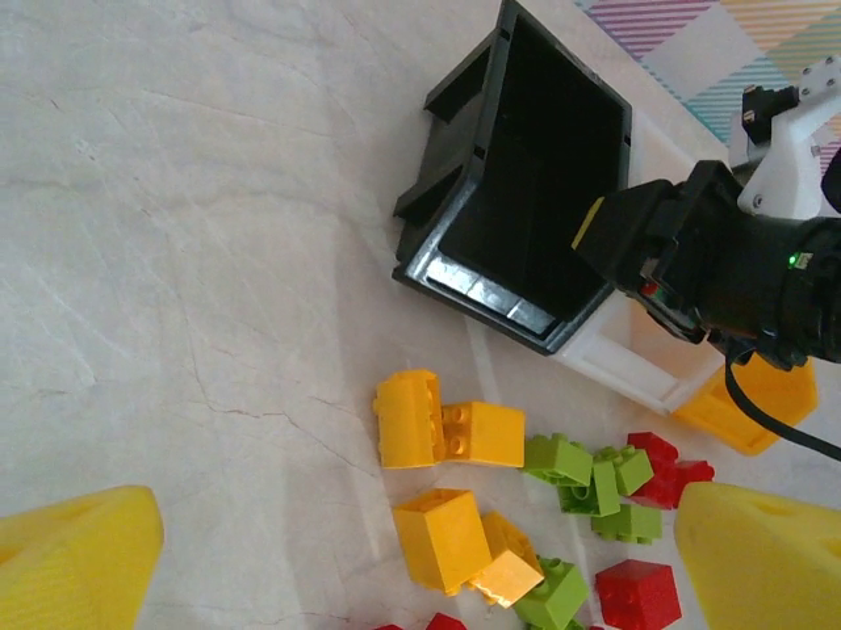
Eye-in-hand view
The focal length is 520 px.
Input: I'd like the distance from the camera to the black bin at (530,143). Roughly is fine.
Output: 0.38 metres
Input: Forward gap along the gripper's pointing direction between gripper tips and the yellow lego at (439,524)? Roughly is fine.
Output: 0.11 metres
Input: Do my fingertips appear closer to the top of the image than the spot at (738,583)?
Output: yes
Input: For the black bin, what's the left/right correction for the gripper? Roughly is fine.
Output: right by 0.09 metres
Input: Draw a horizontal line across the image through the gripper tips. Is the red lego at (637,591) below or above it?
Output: below
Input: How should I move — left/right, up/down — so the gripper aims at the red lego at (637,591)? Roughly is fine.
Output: right by 0.14 metres, down by 0.22 metres
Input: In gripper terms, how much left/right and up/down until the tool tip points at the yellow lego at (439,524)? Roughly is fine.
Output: right by 0.01 metres, down by 0.13 metres
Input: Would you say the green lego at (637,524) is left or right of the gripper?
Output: right
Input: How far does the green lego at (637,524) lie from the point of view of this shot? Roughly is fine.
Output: 0.33 metres
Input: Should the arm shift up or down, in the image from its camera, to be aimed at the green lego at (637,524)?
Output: down
